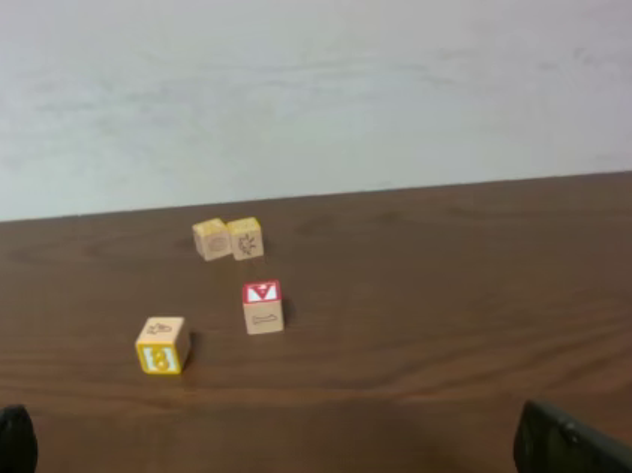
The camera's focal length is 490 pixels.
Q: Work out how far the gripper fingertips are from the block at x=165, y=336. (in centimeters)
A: 26.7 cm
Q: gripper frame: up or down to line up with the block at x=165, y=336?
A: down
